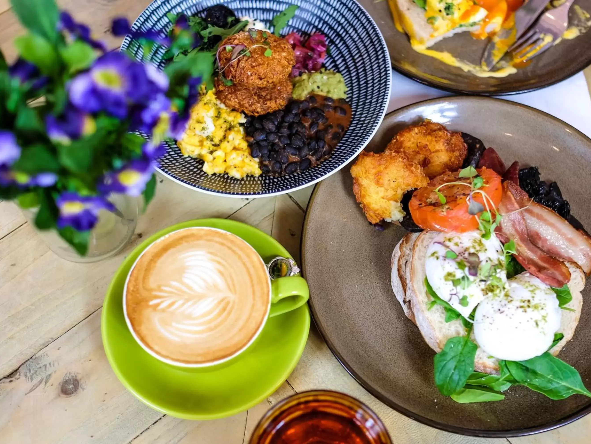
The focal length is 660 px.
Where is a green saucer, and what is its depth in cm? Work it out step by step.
Location: (207, 381)
Edge pixels: (109, 359), (305, 337)
Size in the image = √((305 - 109)² + (359 - 337)²) = 197 px
Actual size ≈ 12.8 cm
Distance = focal length · actual size / size in the image = 660 · 12.8 / 197 = 42.9 cm
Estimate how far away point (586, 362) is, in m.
0.459
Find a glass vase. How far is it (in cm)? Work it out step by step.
Location: (101, 233)
Edge pixels: (48, 245), (137, 219)
Size in the image = √((137 - 48)² + (245 - 219)²) = 93 px
Actual size ≈ 6.6 cm
Distance = focal length · actual size / size in the image = 660 · 6.6 / 93 = 46.8 cm
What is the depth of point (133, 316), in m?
0.402
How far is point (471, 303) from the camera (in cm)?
43.1
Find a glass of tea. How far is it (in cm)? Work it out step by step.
Location: (320, 422)
Edge pixels: (259, 422), (382, 423)
Size in the image = √((382 - 259)² + (423 - 422)²) = 123 px
Actual size ≈ 8.4 cm
Distance = focal length · actual size / size in the image = 660 · 8.4 / 123 = 45.1 cm
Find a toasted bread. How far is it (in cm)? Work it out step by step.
Location: (437, 314)
Edge pixels: (392, 283), (574, 331)
Size in the image = √((574 - 392)² + (331 - 283)²) = 188 px
Actual size ≈ 12.9 cm
Distance = focal length · actual size / size in the image = 660 · 12.9 / 188 = 45.3 cm
